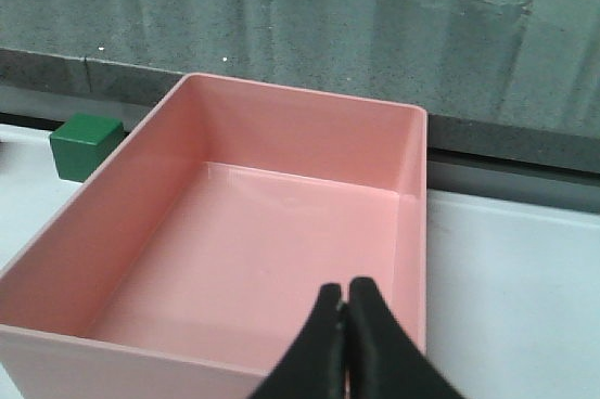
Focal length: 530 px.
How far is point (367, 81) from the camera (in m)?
0.58
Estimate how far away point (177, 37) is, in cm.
61.8
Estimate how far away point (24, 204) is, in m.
0.50
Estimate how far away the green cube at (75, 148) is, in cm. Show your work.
Real size ≈ 6.8 cm
Edges: (57, 167), (106, 118)
Size in pixels = √((106 - 57)² + (167 - 118)²) = 69 px
Depth = focal length × real size / size in pixels = 530 × 6.8 / 69 = 52.2 cm
